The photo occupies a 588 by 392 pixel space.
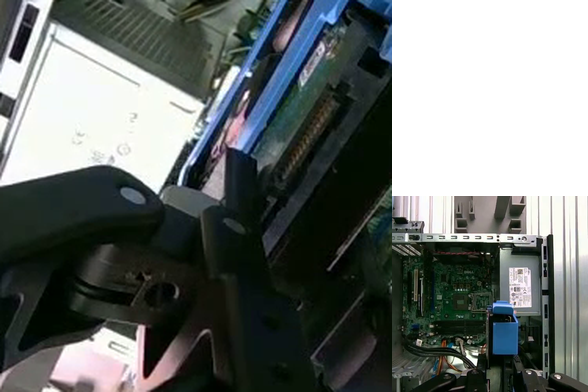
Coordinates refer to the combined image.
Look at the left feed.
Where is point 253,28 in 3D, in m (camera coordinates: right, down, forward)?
(0.039, -0.110, 0.421)

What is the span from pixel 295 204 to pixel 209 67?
0.762 feet

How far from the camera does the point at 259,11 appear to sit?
41.9cm

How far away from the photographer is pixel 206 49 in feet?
1.27

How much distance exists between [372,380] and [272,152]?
58mm

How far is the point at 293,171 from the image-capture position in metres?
0.14

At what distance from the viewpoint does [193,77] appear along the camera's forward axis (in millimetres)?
326

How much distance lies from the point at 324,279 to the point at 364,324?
0.02 meters

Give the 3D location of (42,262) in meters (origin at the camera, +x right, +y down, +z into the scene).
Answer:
(-0.022, 0.010, 0.093)

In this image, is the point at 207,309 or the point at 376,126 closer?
the point at 207,309

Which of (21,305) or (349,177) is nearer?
(21,305)

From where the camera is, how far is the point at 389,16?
13.1 centimetres

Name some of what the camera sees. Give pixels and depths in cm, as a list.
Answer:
- disk (358, 133): 12.7 cm

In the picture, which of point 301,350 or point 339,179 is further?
point 339,179

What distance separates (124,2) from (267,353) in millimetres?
238

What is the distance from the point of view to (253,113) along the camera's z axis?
6.53 inches

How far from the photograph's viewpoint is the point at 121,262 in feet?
0.36

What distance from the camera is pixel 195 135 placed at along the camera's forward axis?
12.35 inches
